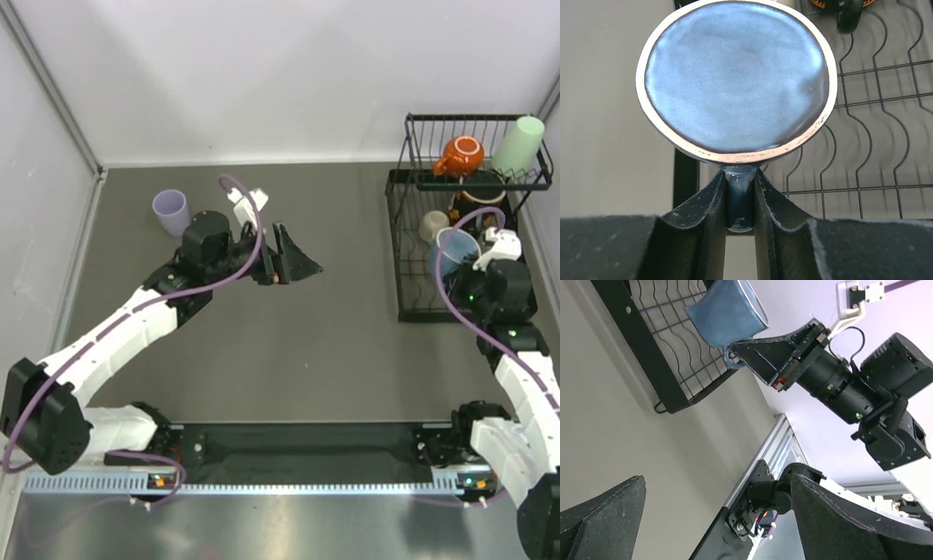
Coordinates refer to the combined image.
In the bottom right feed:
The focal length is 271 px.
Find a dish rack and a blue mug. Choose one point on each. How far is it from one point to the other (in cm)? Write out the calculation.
Dish rack: at (646, 356), depth ~ 39.2 cm
Blue mug: at (725, 311), depth ~ 34.7 cm
Offset across the image ~ 12.3 cm
Depth offset = 39.2 - 34.7 = 4.5 cm
Distance = sqrt(offset across the image**2 + depth offset**2) = sqrt(12.3**2 + 4.5**2) = 13.1 cm
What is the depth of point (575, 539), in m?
0.08
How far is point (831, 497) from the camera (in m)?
0.11
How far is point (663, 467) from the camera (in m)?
0.43
